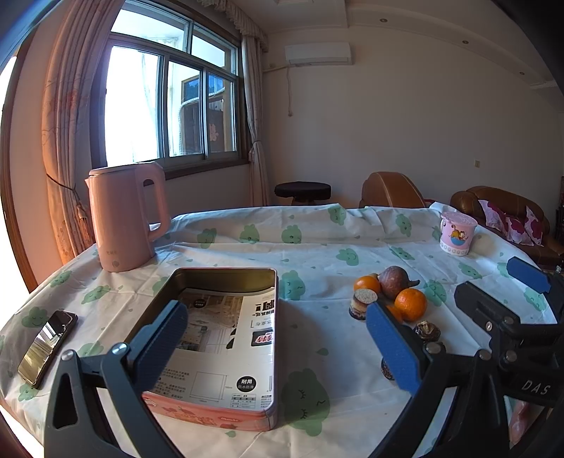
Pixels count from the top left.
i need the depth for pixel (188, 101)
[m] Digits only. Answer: 1.469
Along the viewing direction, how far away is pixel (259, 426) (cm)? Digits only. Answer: 11.9
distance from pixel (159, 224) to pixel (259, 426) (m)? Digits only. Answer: 0.438
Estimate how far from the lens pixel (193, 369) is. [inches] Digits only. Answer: 7.2
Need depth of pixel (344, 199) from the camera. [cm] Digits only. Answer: 250.9
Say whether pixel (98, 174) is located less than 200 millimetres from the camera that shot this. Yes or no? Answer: No
